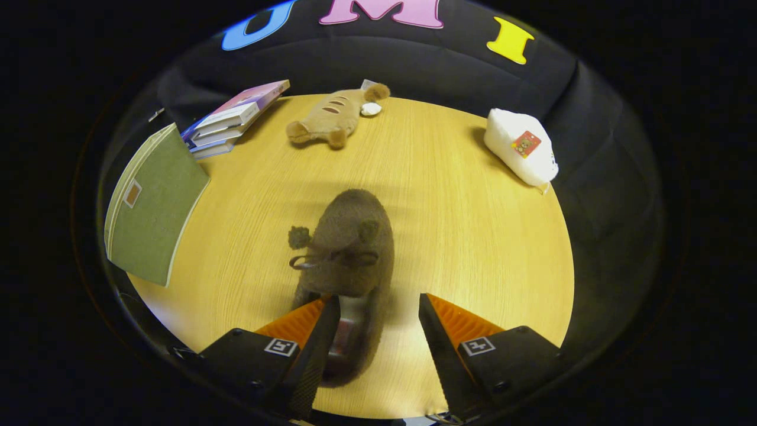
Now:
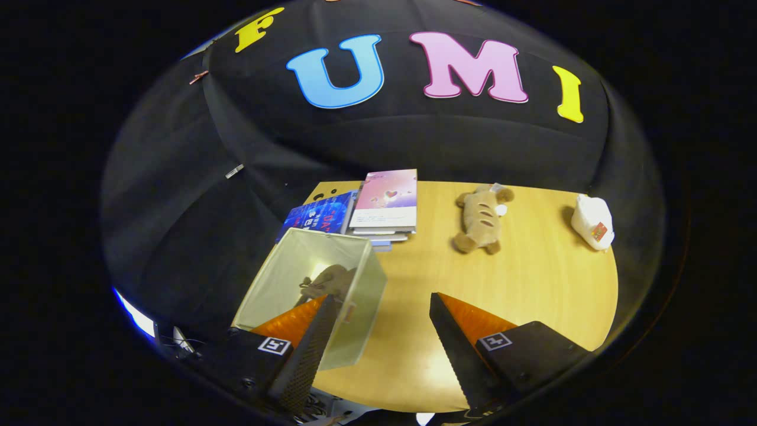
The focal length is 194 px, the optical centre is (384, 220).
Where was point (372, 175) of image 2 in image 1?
[247, 90]
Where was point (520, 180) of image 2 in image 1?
[425, 99]
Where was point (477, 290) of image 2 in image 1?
[296, 192]
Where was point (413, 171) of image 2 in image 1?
[282, 81]
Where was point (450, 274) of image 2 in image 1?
[271, 171]
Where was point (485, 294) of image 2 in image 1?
[305, 198]
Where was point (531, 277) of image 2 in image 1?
[389, 182]
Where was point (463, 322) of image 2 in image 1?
on the gripper
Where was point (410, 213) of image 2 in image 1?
[246, 108]
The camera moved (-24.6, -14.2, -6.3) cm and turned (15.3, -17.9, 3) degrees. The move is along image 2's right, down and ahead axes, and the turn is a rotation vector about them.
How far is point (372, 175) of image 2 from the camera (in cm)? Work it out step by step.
Match in image 1: (247, 90)
Lens distortion: too large to triangulate
Depth ≈ 59.0 cm
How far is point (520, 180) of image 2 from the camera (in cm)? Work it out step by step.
Match in image 1: (425, 99)
Lens distortion: too large to triangulate
Depth ≈ 59.4 cm
